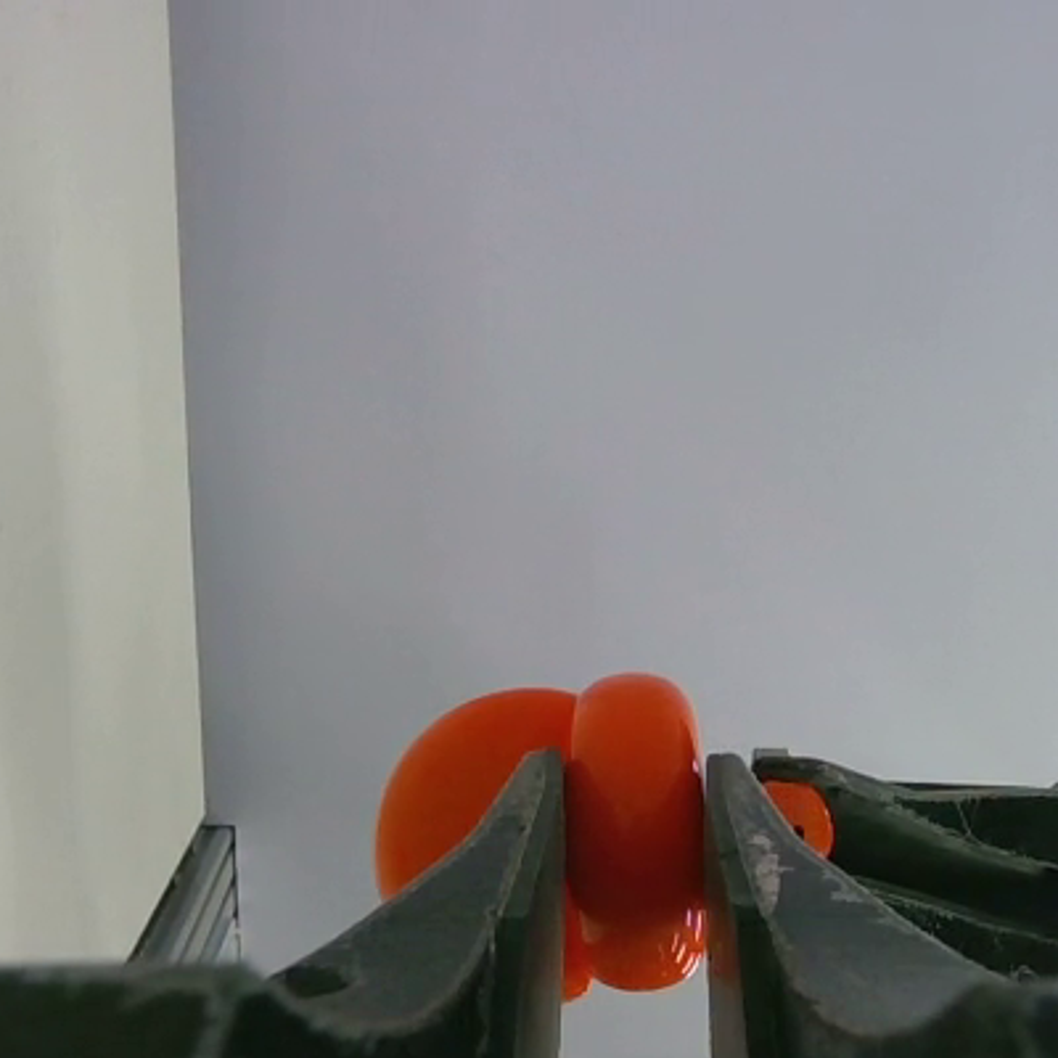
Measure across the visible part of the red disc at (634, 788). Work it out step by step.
Real size: about 3.5 cm
Edges: (634, 675), (634, 924)
Apparent size = 924 - 675 = 249 px
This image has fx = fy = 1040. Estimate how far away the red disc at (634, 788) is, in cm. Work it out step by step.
Depth = focal length * real size / apparent size = 1040 * 3.5 / 249 = 14.6 cm
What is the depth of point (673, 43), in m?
0.68
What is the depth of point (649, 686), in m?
0.15
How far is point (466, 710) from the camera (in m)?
0.17
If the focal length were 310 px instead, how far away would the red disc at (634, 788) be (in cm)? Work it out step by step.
Depth = focal length * real size / apparent size = 310 * 3.5 / 249 = 4.4 cm
